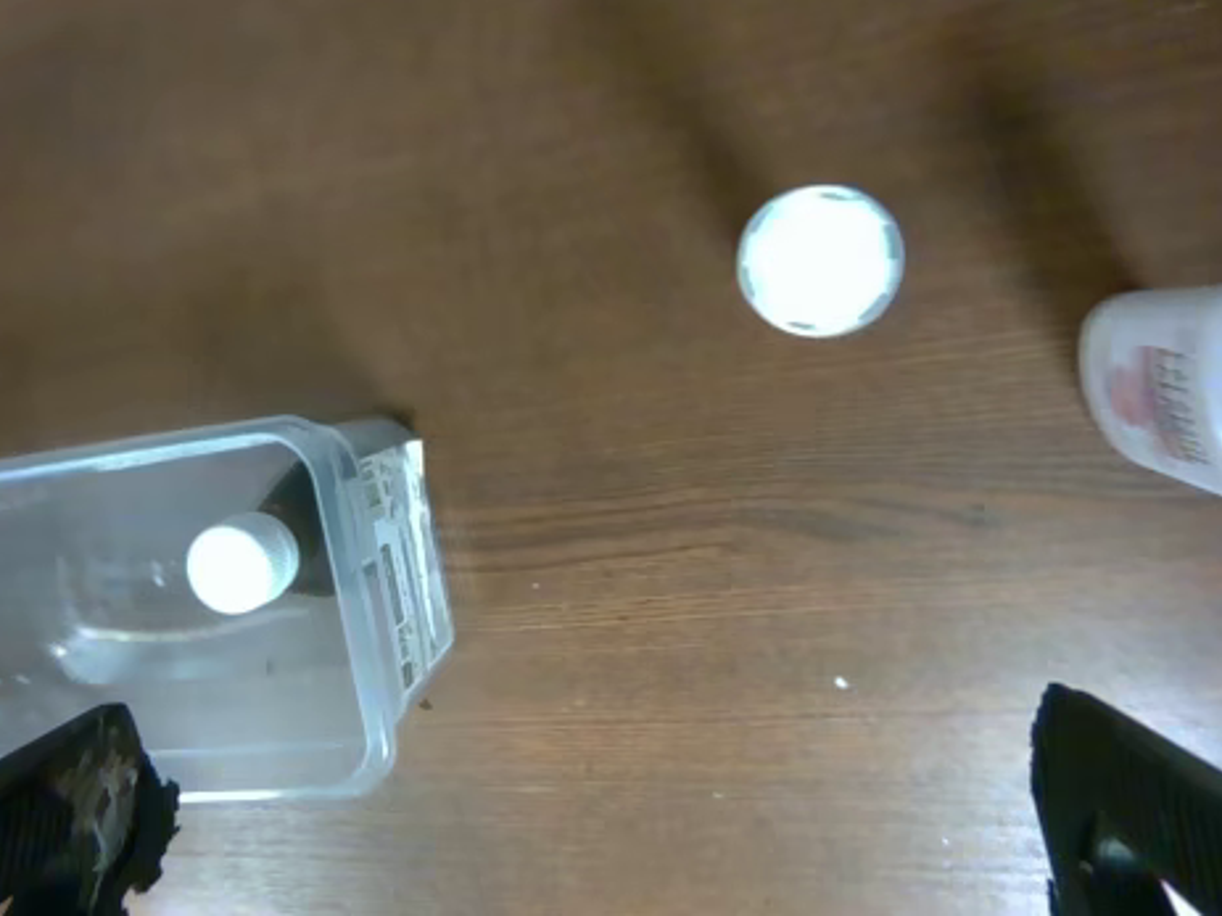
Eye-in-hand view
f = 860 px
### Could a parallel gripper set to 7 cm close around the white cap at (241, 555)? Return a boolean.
True

